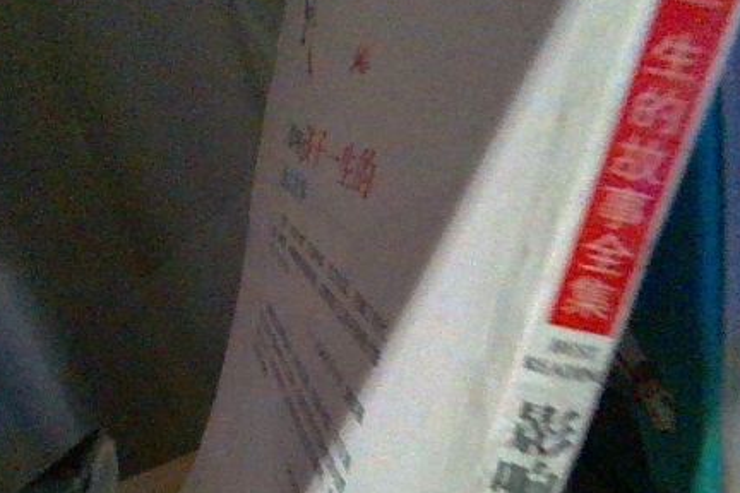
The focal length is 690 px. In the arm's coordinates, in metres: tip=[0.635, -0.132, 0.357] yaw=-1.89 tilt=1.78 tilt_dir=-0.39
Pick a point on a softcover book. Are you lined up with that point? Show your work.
Softcover book: pixel (449, 341)
Spot straight below the gripper: (336, 459)
Offset right in the picture: about 0.017 m
Offset up in the picture: about -0.023 m (measured parallel to the ground, though from here the point appears above the landing spot)
Picture right, in the arm's axes = (cos(yaw), sin(yaw)) = (cos(-1.89), sin(-1.89)) = (-0.314, -0.949)
Picture up, in the arm's axes = (-sin(yaw), cos(yaw)) = (0.949, -0.314)
Move = offset right * picture right + offset up * picture up = 0.017 * (-0.314, -0.949) + (-0.023) * (0.949, -0.314) = (-0.027, -0.009) m
New position = tip + move = (0.635, -0.132) + (-0.027, -0.009) = (0.608, -0.141) m
Length of the move = sqrt((-0.027)^2 + (-0.009)^2) = 0.028 m
Lined up (within 0.02 m)? 0.028 >= 0.02, so no
